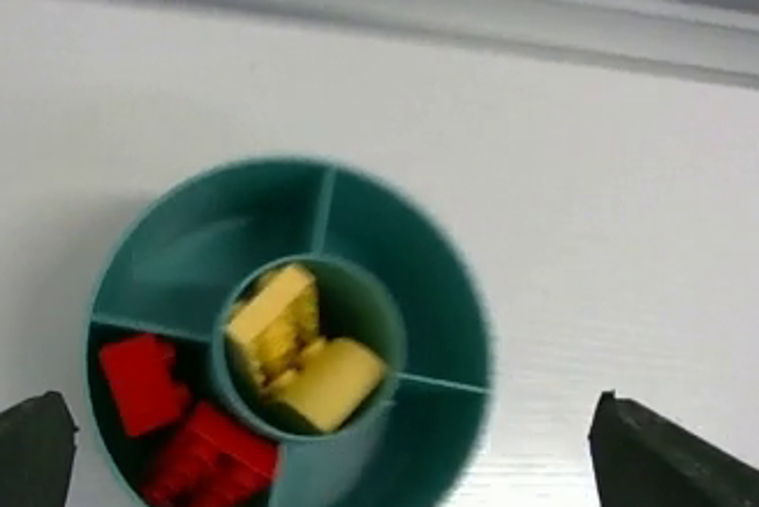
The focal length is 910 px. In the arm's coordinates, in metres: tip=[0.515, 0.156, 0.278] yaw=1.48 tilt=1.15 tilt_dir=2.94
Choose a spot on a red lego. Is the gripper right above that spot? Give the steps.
Red lego: at (153, 399)
Where the gripper would land: (237, 487)
Error right in the image ≈ -0.029 m
Error up in the image ≈ 0.030 m
Image right, in the arm's axes = (cos(yaw), sin(yaw)) = (cos(1.48), sin(1.48)) = (0.091, 0.996)
Image up, in the arm's axes = (-sin(yaw), cos(yaw)) = (-0.996, 0.091)
Move = error right × image right + error up × image up = -0.029 × (0.091, 0.996) + 0.030 × (-0.996, 0.091) = (-0.033, -0.026) m
New position = tip + move = (0.515, 0.156) + (-0.033, -0.026) = (0.482, 0.130) m
Length of the move = √((-0.033)² + (-0.026)²) = 0.042 m
Lined up (within 0.02 m)? 0.042 ≥ 0.02, so no
